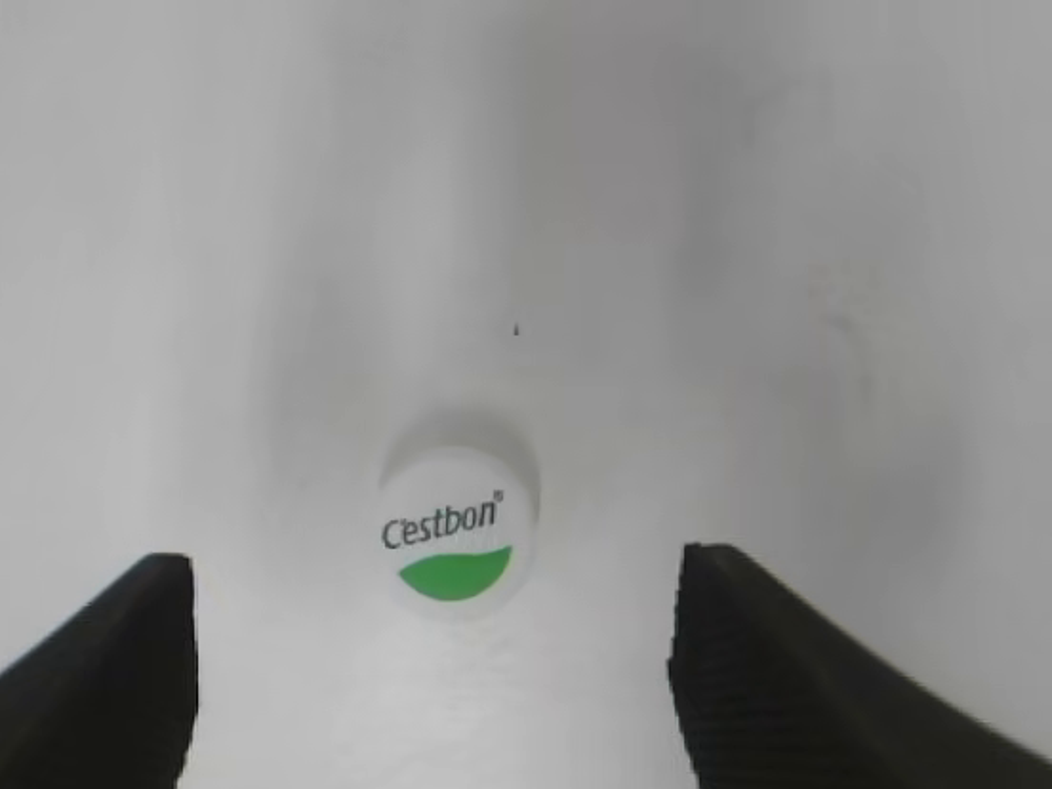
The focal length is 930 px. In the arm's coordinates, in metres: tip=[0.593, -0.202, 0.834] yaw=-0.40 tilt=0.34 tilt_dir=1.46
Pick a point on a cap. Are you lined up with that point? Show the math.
Cap: pixel (458, 528)
Spot straight below the gripper: (458, 537)
Gap right in the image ≈ 0.000 m
Gap up in the image ≈ 0.002 m
Image right, in the arm's axes = (cos(yaw), sin(yaw)) = (cos(-0.40), sin(-0.40)) = (0.921, -0.389)
Image up, in the arm's axes = (-sin(yaw), cos(yaw)) = (0.389, 0.921)
Move = gap right × image right + gap up × image up = 0.000 × (0.921, -0.389) + 0.002 × (0.389, 0.921) = (0.001, 0.002) m
Goal = tip + move = (0.593, -0.202) + (0.001, 0.002) = (0.594, -0.200) m
Length of the move = √(0.001² + 0.002²) = 0.002 m
Lined up (within 0.02 m)? 0.002 < 0.02, so yes
